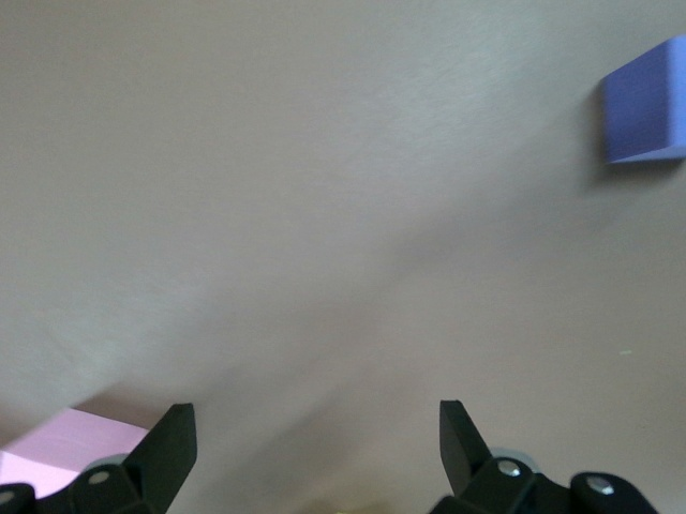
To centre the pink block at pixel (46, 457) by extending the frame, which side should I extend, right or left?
left
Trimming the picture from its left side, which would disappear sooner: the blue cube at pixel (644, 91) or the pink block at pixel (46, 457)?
the pink block
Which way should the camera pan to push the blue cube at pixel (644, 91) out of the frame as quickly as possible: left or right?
left
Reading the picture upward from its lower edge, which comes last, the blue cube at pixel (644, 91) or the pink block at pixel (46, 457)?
the blue cube
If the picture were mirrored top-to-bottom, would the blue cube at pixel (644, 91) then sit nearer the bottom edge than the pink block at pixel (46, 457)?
yes
